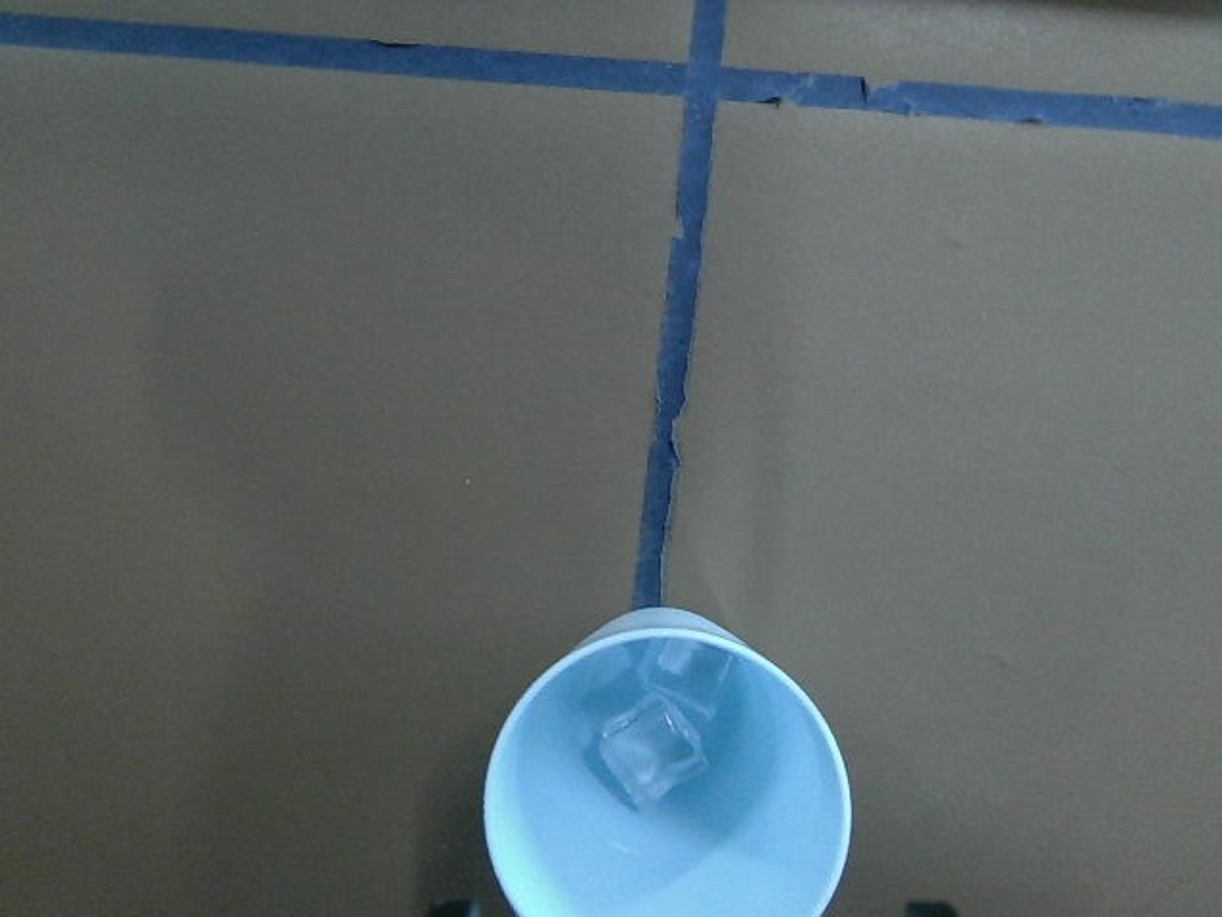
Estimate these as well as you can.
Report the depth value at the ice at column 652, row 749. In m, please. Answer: 0.26 meters
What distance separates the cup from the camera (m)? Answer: 0.22 meters
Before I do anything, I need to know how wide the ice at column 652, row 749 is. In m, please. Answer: 0.03 meters
